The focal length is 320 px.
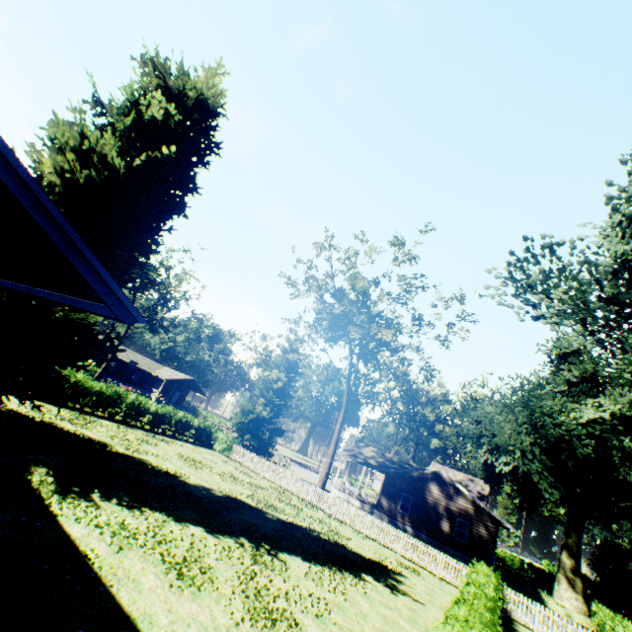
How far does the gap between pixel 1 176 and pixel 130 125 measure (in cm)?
1583

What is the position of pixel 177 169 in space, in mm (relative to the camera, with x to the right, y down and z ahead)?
(-7087, -7490, 16141)

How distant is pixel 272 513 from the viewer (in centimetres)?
1748

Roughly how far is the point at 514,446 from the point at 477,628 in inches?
1153

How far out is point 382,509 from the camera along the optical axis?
30844mm

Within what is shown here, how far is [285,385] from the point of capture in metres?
39.4

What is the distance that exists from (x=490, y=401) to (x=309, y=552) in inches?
1175

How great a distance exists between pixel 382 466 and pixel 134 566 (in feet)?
99.3

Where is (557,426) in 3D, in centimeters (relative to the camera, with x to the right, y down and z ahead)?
(1966, 897, 2573)

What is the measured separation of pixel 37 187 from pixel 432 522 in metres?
35.0

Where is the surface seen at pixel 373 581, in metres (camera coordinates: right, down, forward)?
(2.51, 11.53, 13.74)

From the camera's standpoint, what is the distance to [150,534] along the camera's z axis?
916 centimetres

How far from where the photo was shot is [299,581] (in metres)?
10.5

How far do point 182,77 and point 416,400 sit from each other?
181 feet

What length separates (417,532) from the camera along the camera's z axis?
94.4 ft

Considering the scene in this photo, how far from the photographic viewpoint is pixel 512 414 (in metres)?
34.1

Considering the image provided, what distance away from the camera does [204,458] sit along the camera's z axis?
24359 millimetres

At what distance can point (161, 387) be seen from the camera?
189ft

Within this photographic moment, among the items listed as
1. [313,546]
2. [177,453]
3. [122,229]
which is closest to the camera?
[122,229]

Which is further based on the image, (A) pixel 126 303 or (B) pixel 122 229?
(B) pixel 122 229

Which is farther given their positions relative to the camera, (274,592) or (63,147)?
(63,147)

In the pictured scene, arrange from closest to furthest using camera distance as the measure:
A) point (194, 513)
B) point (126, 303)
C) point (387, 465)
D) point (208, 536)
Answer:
point (126, 303)
point (208, 536)
point (194, 513)
point (387, 465)
